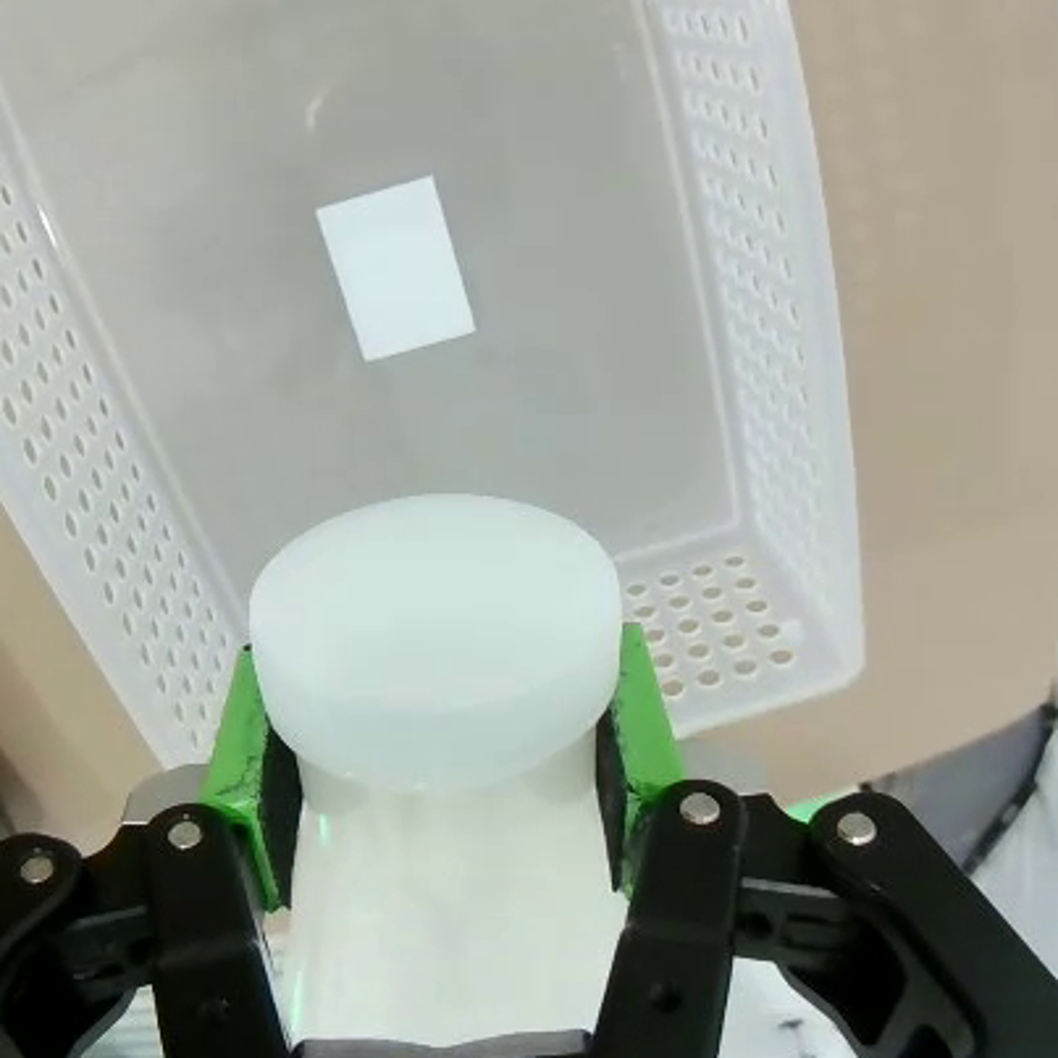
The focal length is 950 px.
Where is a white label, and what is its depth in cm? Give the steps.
Position in the image: (397, 269)
Opposite edges: (373, 192), (420, 347)
Apparent size = sqrt((420 - 373)**2 + (347 - 192)**2) = 162 px
True size ~ 5.1 cm
Distance = focal length * true size / apparent size = 950 * 5.1 / 162 = 29.9 cm
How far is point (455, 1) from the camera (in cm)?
24.2
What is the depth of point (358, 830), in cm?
12.5
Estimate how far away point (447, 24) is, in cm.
24.5
